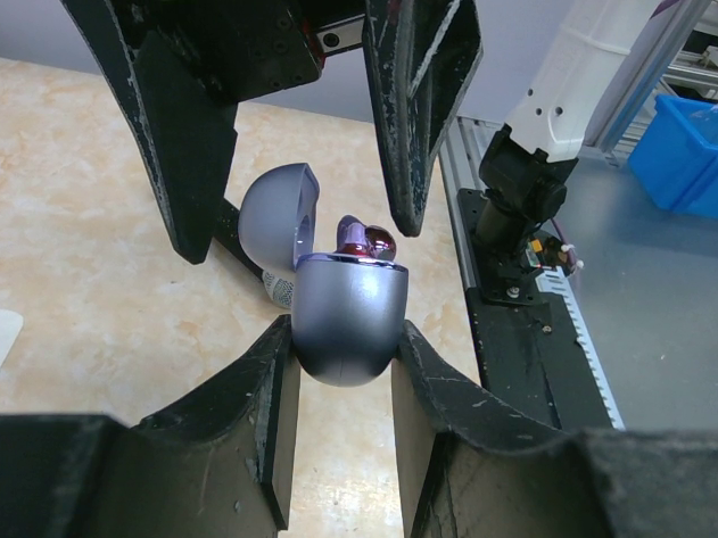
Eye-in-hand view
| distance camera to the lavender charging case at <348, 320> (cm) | 10.6 |
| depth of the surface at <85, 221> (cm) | 50.5 |
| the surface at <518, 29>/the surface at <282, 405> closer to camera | surface at <282, 405> |
